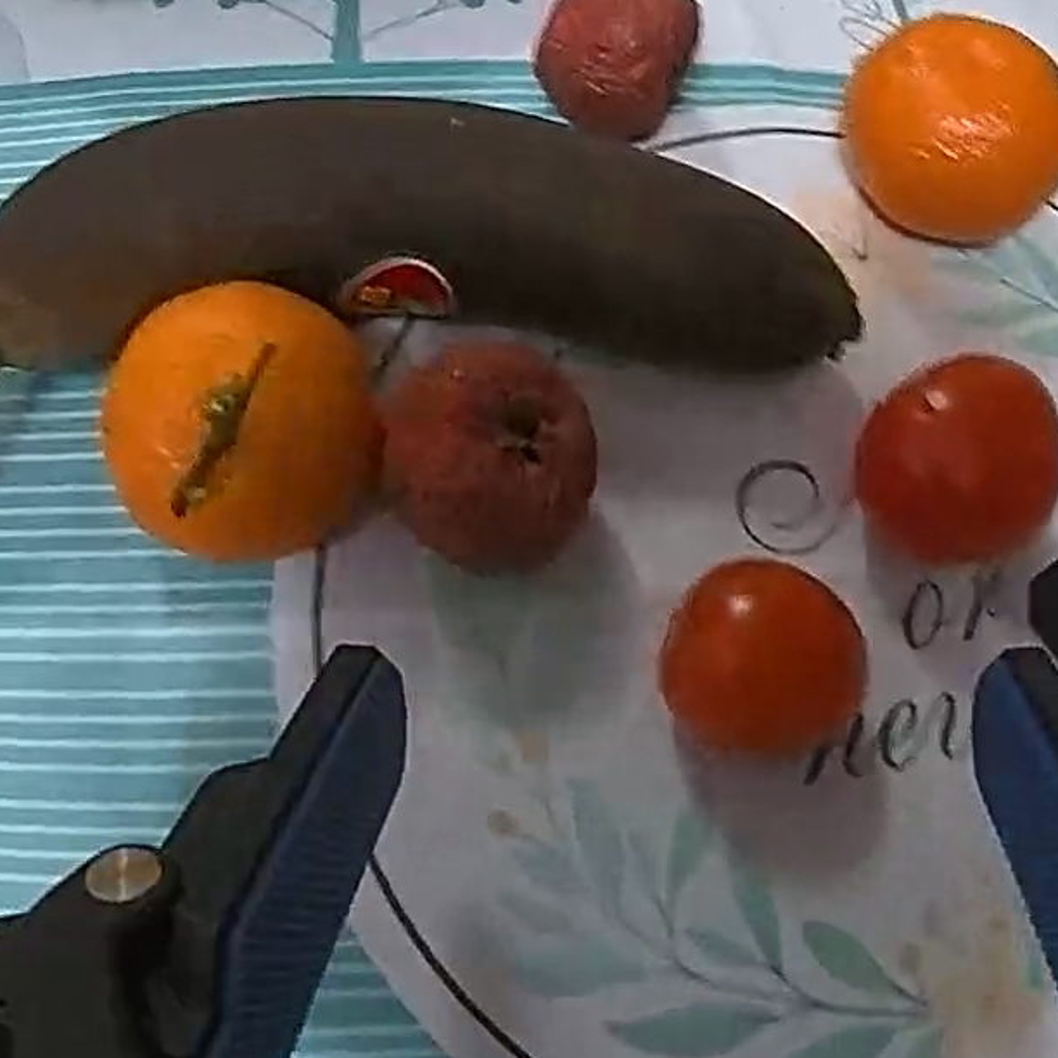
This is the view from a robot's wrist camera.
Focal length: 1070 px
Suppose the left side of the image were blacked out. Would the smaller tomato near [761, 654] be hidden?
No.
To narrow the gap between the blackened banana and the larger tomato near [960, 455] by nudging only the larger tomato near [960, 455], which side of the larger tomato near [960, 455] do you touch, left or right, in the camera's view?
Right.
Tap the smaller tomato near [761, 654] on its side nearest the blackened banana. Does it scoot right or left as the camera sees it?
Right.
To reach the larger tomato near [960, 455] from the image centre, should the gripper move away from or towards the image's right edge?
Towards.
